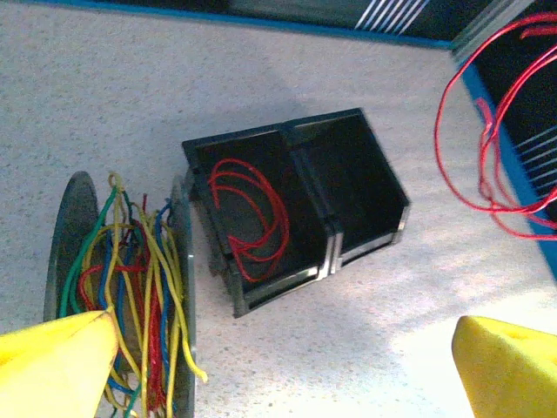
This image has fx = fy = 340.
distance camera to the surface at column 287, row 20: 0.575 metres
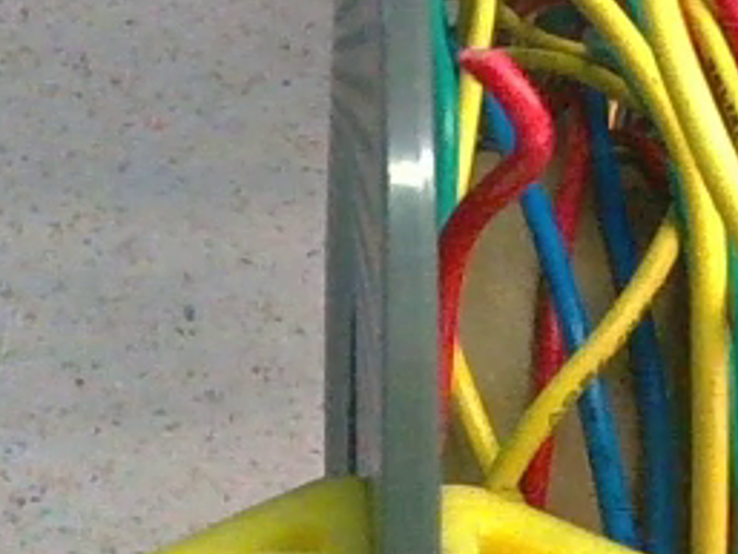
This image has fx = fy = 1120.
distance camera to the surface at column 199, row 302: 0.384 metres
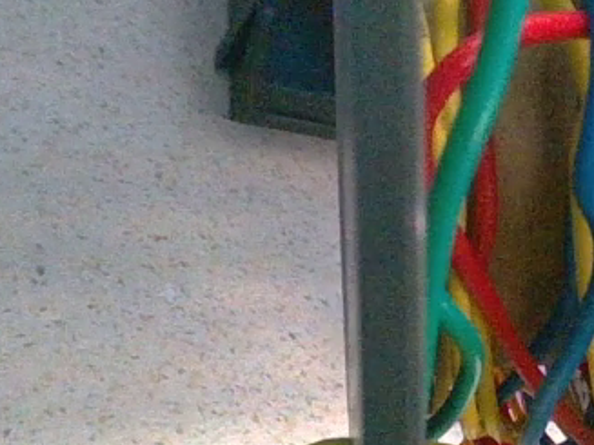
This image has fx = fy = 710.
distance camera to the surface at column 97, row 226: 0.384 metres
